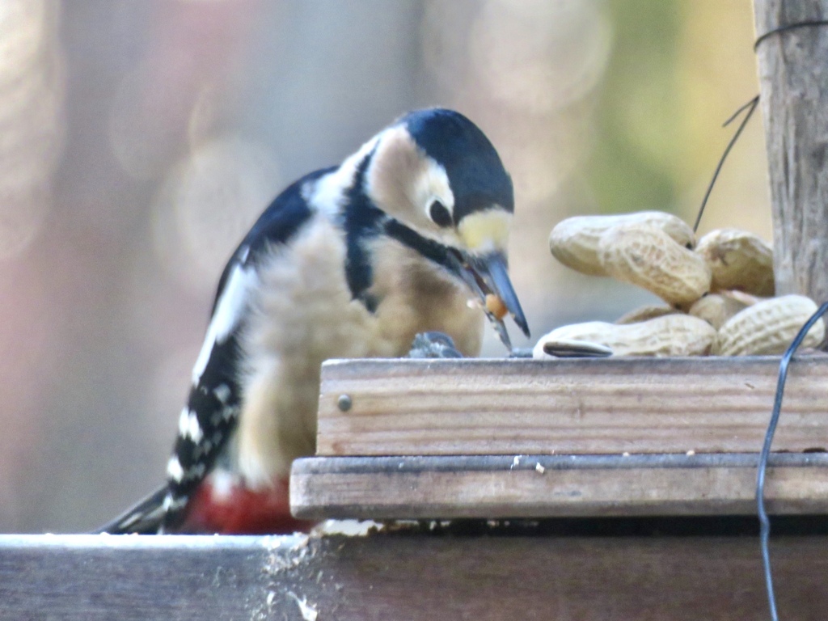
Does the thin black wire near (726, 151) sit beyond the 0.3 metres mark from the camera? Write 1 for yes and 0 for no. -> 1
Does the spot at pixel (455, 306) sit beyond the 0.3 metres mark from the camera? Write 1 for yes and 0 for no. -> 1
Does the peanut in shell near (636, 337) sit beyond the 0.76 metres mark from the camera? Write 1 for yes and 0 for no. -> 0
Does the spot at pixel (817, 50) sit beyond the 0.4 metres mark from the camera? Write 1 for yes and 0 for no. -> 1
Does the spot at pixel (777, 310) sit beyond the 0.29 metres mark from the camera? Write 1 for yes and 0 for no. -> 1
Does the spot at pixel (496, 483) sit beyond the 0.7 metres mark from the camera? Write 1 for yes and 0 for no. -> 0
